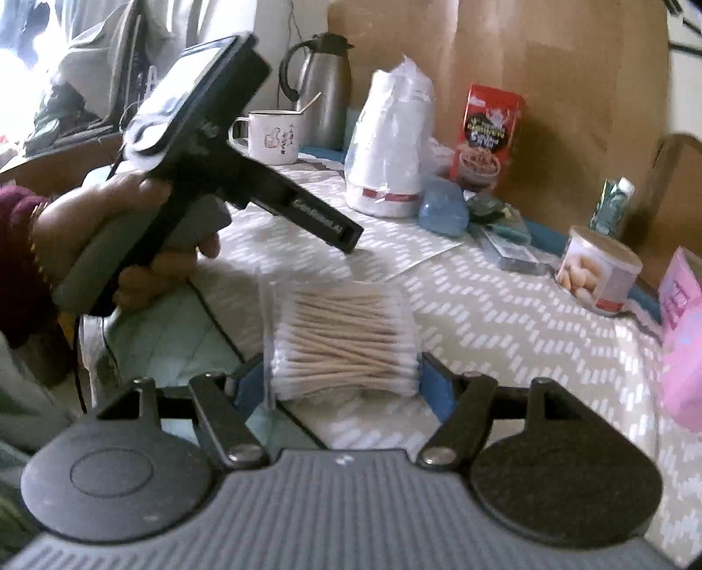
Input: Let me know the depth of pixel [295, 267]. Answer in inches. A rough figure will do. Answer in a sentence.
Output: The distance between the lens and pixel [295, 267] is 9 inches.
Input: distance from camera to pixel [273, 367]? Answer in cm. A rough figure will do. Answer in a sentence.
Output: The camera sees pixel [273, 367] at a depth of 12 centimetres.
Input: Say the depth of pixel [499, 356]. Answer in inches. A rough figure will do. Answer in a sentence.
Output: The estimated depth of pixel [499, 356] from the camera is 7 inches.
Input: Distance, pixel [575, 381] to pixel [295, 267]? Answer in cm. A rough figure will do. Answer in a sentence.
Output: A string stretched from pixel [575, 381] to pixel [295, 267] would measure 21 centimetres.
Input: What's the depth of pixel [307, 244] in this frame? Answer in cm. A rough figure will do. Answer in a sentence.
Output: Pixel [307, 244] is at a depth of 27 centimetres.
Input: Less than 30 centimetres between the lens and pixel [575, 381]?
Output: Yes
